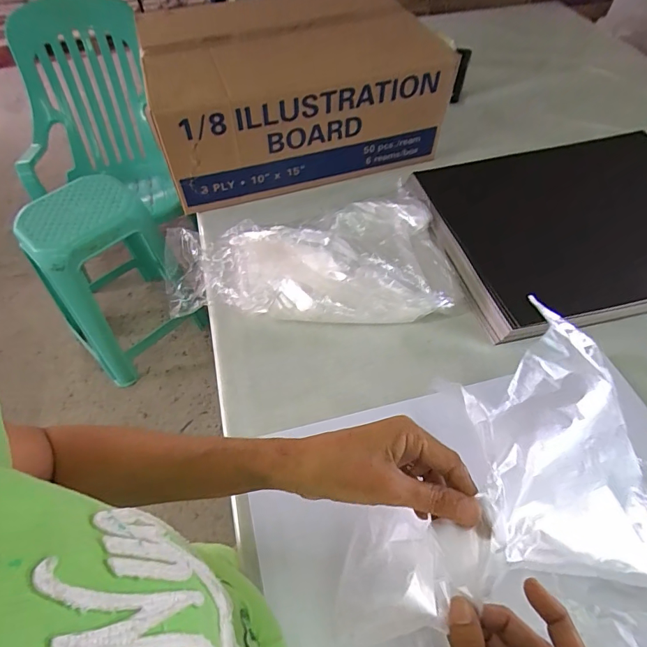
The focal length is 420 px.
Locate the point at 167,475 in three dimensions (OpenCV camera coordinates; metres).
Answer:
(-0.116, 0.113, 0.310)

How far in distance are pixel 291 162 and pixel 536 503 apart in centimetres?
66.3

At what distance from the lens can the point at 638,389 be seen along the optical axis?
60.3cm

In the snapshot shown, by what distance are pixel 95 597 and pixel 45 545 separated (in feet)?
0.103

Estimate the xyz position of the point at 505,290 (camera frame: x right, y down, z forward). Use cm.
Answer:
(49.4, -9.0, 117.4)

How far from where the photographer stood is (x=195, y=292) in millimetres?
634

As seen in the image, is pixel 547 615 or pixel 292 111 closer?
pixel 547 615

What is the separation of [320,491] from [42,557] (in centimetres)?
15.3

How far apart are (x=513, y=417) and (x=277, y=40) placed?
741 millimetres

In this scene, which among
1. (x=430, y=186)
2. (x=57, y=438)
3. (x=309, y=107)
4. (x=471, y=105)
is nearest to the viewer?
(x=57, y=438)

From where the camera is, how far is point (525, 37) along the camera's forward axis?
116.8 cm

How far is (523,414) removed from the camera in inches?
13.31

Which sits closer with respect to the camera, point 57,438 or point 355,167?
point 57,438

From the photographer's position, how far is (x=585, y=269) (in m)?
1.099

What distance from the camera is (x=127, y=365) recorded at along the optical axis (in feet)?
4.814

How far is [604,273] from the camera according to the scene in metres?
1.095

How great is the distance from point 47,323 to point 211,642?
181.7cm

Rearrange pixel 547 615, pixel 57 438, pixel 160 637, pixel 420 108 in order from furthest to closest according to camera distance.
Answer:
pixel 420 108
pixel 57 438
pixel 547 615
pixel 160 637

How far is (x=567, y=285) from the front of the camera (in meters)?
1.155

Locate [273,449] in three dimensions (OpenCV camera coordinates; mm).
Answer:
(-35, 86, 289)

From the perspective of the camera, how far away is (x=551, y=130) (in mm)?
1020

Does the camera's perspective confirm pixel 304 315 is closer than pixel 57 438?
No

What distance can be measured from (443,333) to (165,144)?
0.535 metres
